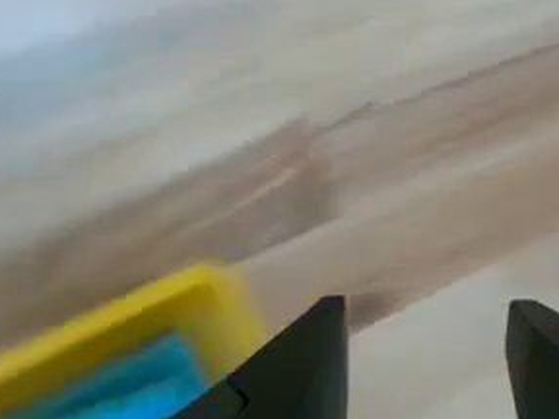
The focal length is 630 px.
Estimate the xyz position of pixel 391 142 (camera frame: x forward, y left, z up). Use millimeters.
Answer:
(238, -43, 26)

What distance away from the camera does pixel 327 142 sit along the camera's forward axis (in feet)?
0.759

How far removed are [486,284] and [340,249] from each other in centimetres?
6.8

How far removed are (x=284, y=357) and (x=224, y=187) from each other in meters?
0.145

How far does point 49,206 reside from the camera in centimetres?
20.6

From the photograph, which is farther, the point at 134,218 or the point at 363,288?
the point at 363,288

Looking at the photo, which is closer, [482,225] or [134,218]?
[134,218]

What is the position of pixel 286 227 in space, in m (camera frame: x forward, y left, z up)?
(0.228, -0.003, -0.007)

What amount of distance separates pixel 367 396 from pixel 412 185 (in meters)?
0.083

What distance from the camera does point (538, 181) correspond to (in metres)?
0.259

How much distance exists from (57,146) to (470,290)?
0.161 meters

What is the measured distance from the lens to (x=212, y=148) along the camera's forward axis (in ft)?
0.721

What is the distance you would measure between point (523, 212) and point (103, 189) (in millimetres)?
165

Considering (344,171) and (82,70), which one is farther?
(344,171)

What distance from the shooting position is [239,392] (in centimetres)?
7.1

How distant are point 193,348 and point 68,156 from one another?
0.073 meters

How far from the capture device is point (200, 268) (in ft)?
0.720

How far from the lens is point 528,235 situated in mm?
258

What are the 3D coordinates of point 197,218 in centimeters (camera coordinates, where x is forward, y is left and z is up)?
(21.9, 2.7, -0.3)

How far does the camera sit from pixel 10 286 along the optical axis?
0.204m

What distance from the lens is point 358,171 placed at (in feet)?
0.770
